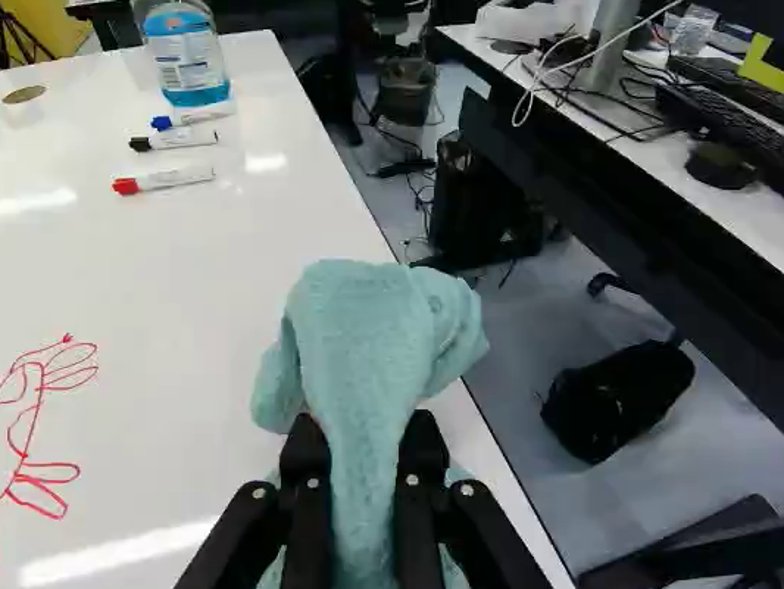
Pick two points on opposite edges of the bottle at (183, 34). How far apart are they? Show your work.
True size ≈ 10.6 cm
Endpoints: (146, 45), (214, 27)
Size in the image = √((214 - 146)² + (45 - 27)²) = 70 px
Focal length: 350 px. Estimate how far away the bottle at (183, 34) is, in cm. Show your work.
Distance = focal length · true size / size in the image = 350 · 10.6 / 70 = 53.0 cm
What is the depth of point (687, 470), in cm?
98.8
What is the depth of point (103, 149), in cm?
50.6
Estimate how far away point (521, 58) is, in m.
0.696
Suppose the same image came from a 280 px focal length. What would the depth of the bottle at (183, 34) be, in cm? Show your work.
Distance = focal length · true size / size in the image = 280 · 10.6 / 70 = 42.4 cm
